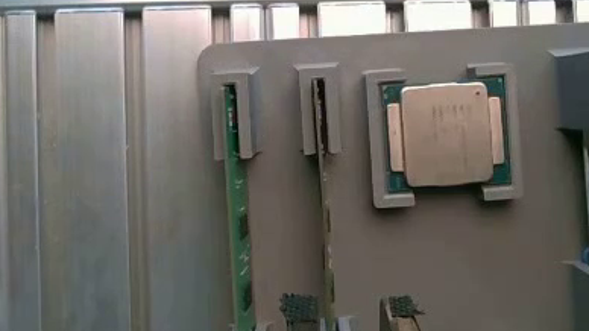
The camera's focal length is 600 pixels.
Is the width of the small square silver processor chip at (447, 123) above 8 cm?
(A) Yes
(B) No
B
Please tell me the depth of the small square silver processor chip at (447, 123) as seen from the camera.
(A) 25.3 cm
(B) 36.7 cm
A
